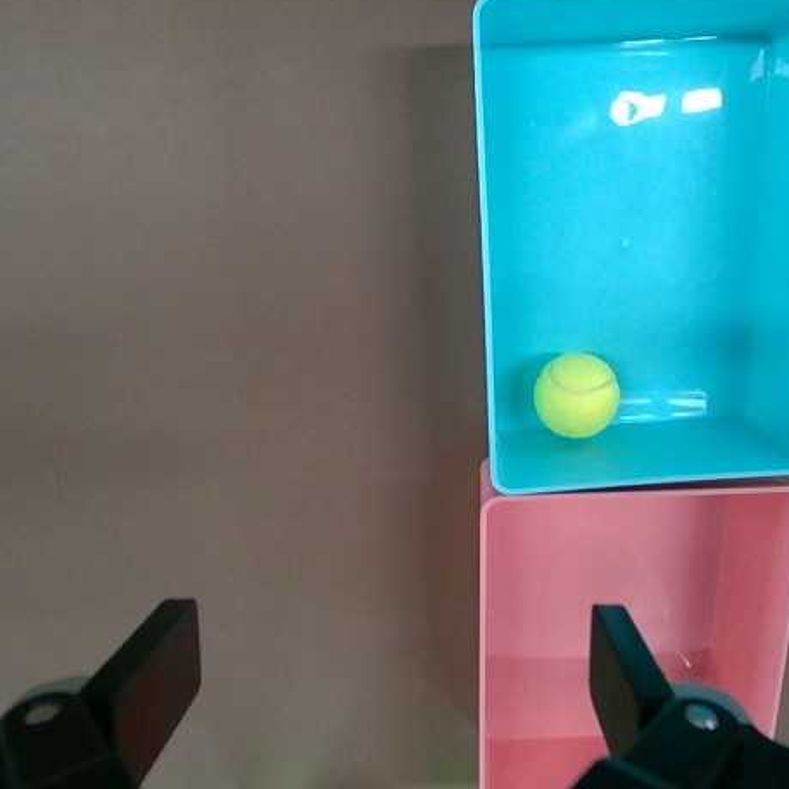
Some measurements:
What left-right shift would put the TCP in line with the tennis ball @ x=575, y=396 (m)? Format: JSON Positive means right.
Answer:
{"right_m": 0.112}
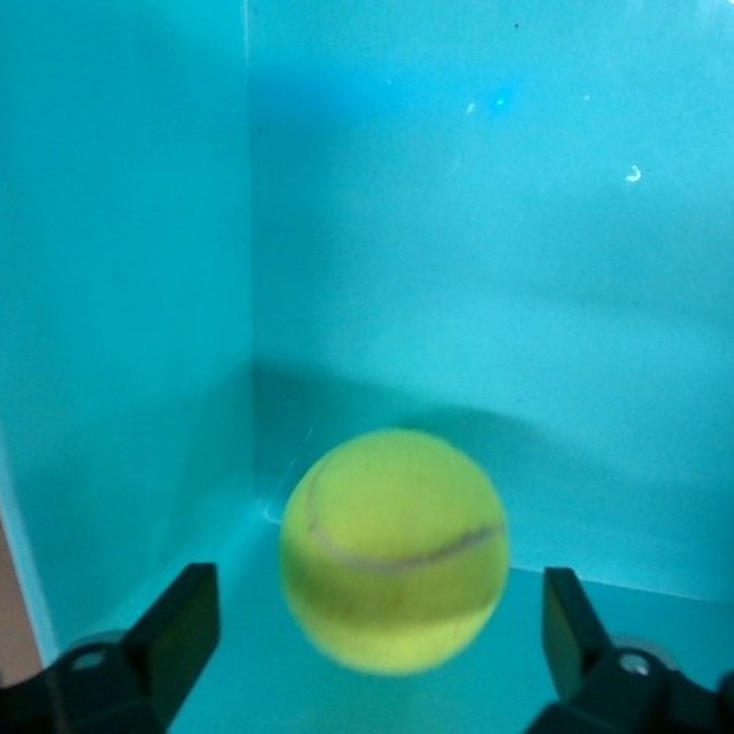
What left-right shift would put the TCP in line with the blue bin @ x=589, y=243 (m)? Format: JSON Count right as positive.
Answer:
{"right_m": 0.060}
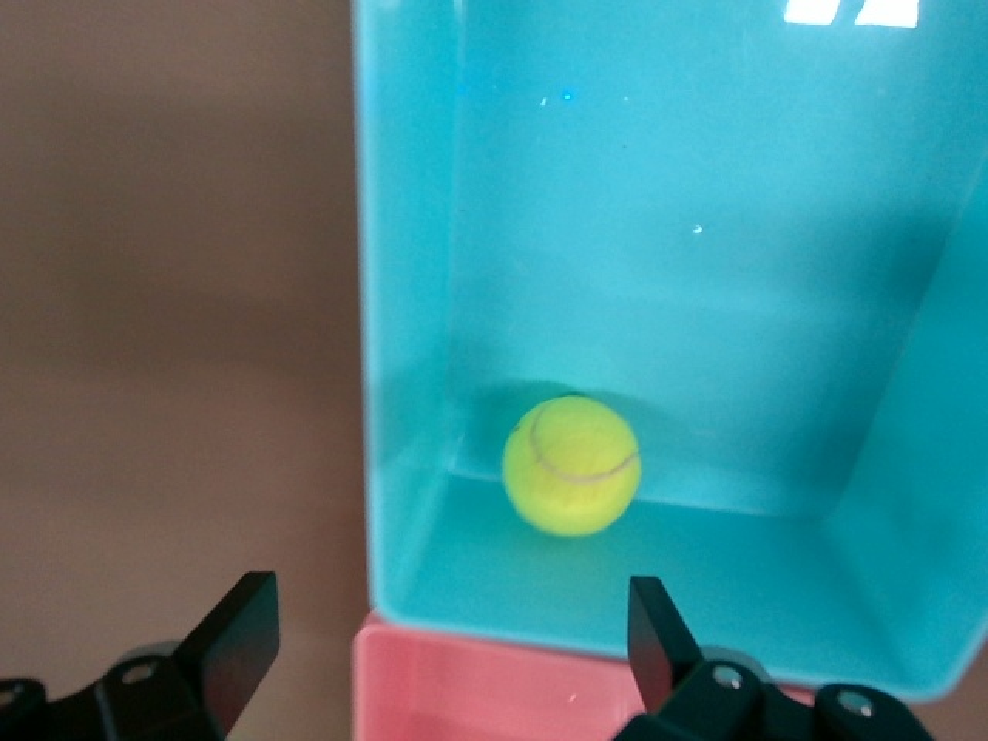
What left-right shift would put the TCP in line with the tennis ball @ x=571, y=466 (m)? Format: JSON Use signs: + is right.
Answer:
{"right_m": 0.047}
